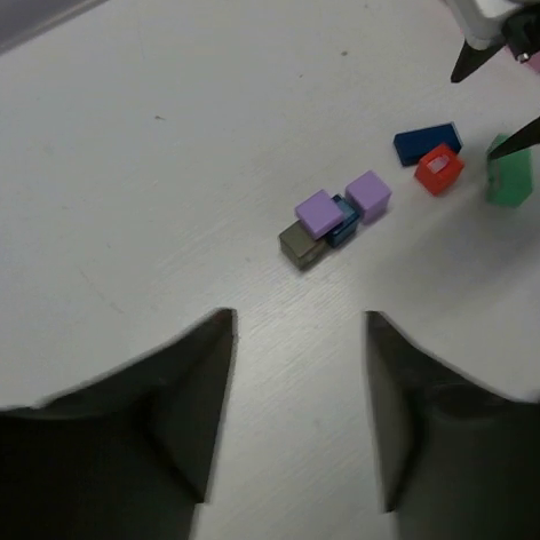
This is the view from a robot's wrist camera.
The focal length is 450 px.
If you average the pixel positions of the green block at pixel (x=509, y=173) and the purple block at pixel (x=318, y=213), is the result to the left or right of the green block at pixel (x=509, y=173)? left
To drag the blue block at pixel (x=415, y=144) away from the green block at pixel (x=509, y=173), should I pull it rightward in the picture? no
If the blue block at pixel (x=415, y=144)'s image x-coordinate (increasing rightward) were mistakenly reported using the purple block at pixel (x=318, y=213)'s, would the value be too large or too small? too small
